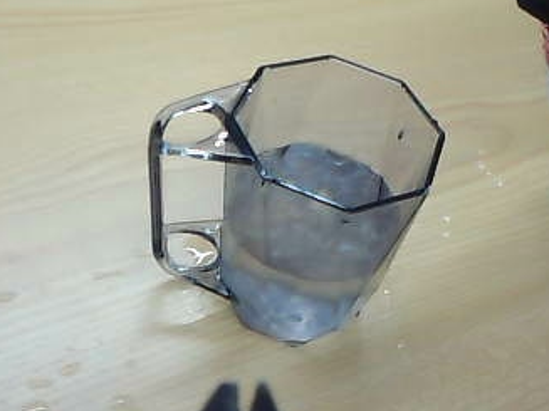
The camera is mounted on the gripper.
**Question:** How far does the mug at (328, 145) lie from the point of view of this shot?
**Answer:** 32.8 centimetres.

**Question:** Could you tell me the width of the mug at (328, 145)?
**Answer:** 10.1 centimetres.

